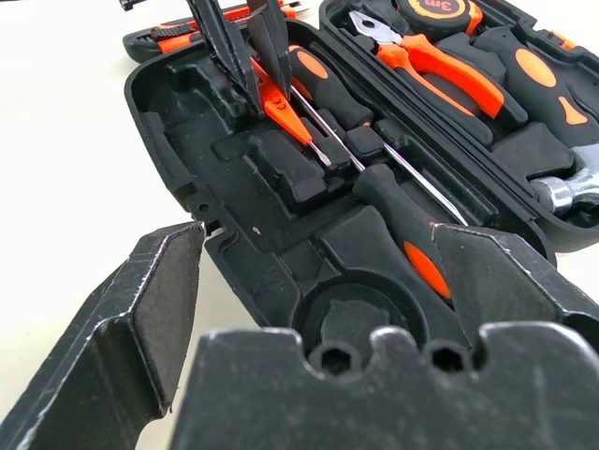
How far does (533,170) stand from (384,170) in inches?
3.43

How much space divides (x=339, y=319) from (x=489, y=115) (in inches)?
6.79

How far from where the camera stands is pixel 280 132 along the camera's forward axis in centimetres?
22.3

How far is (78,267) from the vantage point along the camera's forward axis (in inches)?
7.61

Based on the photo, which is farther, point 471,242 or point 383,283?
point 383,283

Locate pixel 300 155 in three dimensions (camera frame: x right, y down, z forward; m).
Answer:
(0.002, -0.038, 0.209)

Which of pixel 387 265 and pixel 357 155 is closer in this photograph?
pixel 387 265

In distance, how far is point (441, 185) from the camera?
0.213 m

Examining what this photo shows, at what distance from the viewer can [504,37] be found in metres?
0.267

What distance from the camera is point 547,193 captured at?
0.657 feet

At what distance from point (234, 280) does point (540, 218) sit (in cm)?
15.7

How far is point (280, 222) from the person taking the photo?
0.206m

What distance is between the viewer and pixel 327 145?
0.213m

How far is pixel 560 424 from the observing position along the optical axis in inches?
1.60

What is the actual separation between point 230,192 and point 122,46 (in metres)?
0.166

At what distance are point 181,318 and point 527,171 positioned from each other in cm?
20.9

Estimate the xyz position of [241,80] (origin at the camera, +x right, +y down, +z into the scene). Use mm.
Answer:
(-32, -81, 213)

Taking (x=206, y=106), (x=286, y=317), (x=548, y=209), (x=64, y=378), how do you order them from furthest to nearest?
(x=206, y=106) > (x=548, y=209) > (x=286, y=317) > (x=64, y=378)

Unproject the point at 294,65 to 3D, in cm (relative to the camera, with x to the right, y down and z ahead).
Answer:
(-0.1, -10.5, 24.7)

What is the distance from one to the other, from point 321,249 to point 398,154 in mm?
79

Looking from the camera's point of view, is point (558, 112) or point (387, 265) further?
point (558, 112)

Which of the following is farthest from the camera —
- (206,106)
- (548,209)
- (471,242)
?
(206,106)

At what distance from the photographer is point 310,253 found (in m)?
0.188
